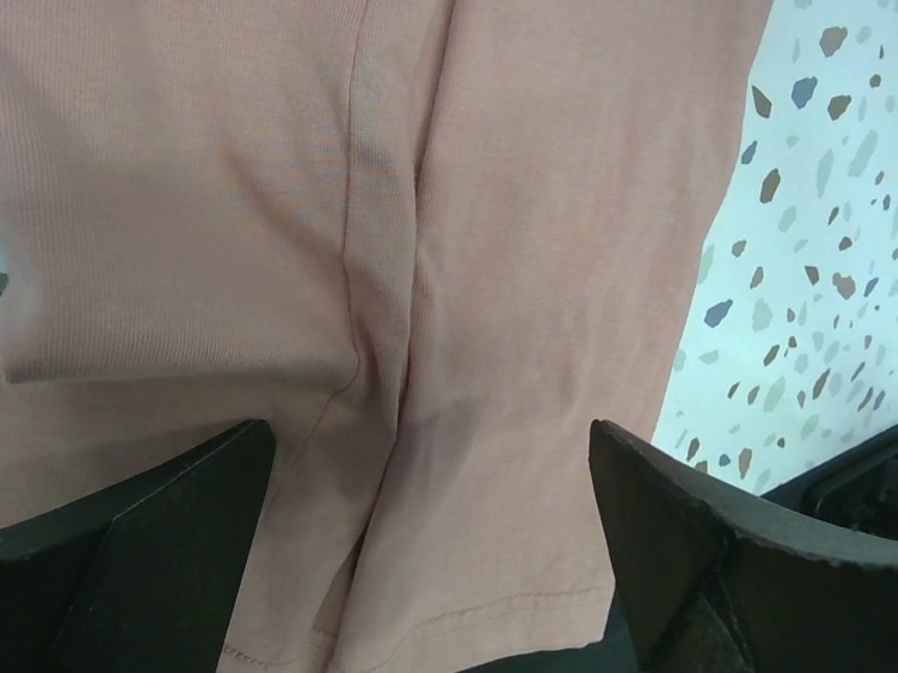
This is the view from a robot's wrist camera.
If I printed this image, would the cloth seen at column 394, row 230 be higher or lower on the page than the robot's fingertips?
Higher
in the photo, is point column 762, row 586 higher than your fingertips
Nope
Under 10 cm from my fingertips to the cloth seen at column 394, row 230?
Yep
